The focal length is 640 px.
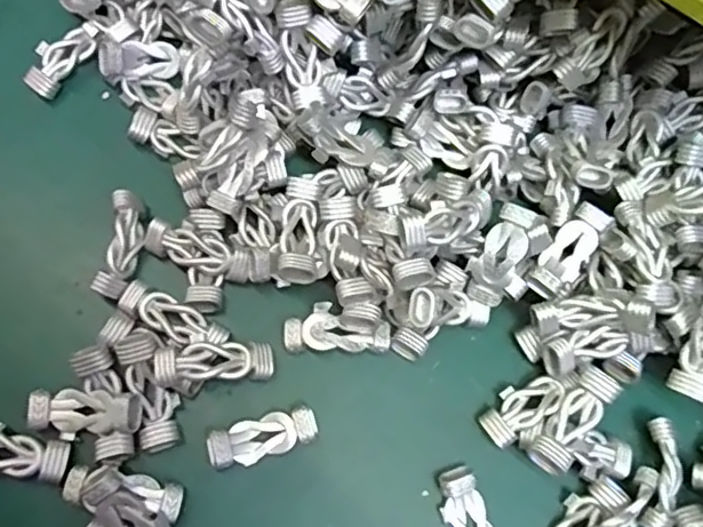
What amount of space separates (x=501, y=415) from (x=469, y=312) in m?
0.043

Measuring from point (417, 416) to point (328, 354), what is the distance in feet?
0.146

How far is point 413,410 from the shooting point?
0.268m

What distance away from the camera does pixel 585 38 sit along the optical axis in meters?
0.261

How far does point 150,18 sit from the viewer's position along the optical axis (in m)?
0.293

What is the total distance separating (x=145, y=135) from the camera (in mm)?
282

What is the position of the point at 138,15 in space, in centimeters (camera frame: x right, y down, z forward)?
(-9.7, -11.4, 29.1)

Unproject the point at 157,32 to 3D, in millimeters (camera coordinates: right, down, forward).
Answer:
(-90, -107, 294)

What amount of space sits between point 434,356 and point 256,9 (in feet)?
0.524

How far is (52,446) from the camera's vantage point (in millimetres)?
242

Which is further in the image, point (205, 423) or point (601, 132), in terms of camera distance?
point (601, 132)

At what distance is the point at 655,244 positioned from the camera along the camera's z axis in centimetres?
26.7

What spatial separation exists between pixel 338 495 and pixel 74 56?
0.733 ft

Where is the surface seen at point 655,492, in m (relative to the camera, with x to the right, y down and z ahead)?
(0.118, 0.089, 0.256)

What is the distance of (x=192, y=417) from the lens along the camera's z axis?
26.1cm

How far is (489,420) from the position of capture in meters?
0.261

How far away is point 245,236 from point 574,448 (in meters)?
0.157

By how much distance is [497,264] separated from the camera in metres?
0.262

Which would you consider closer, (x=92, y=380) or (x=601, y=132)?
(x=92, y=380)
